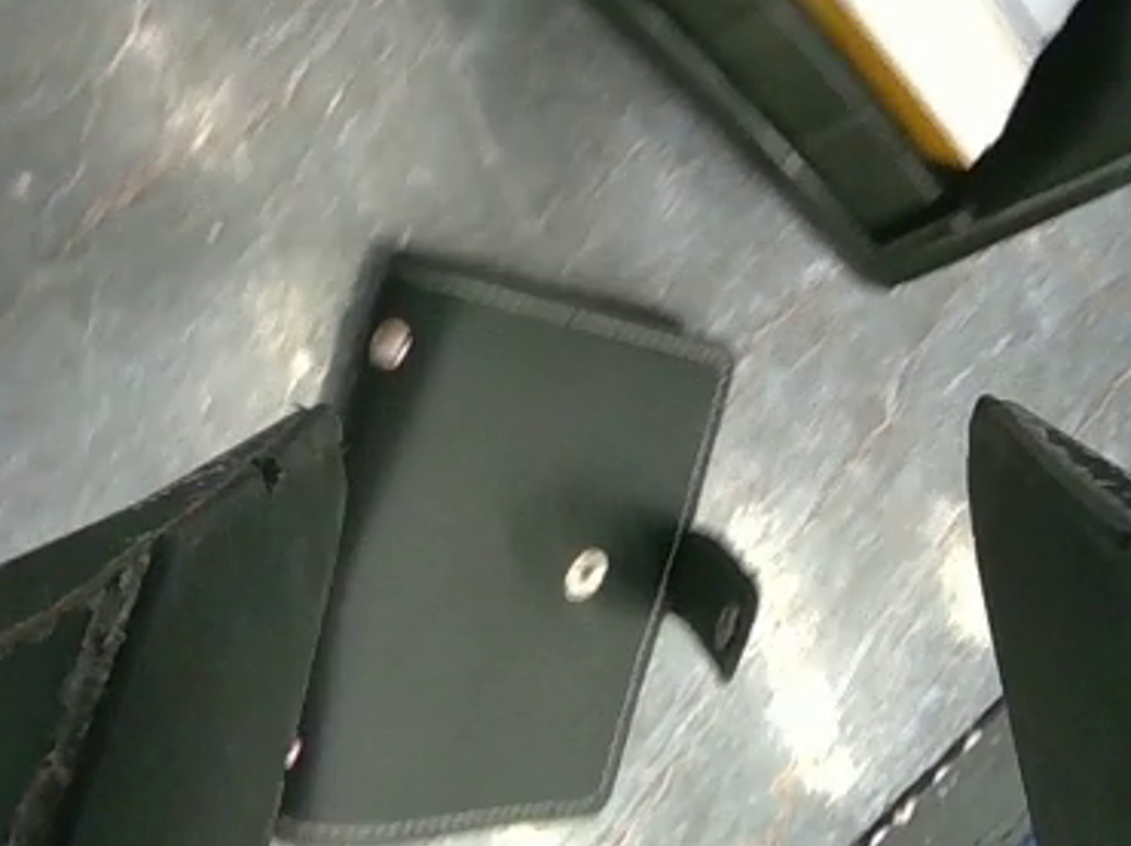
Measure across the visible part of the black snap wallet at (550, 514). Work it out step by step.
Actual size ≈ 10.5 cm
Opposite edges: (500, 822), (586, 297)
Apparent size = √((586 - 500)² + (822 - 297)²) = 532 px
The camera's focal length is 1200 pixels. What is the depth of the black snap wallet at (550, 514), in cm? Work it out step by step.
Depth = focal length × actual size / apparent size = 1200 × 10.5 / 532 = 23.7 cm
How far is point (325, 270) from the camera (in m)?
0.21
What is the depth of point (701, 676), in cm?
28.5
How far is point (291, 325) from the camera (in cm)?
20.7
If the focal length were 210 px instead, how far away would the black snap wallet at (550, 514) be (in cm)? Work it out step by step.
Depth = focal length × actual size / apparent size = 210 × 10.5 / 532 = 4.1 cm
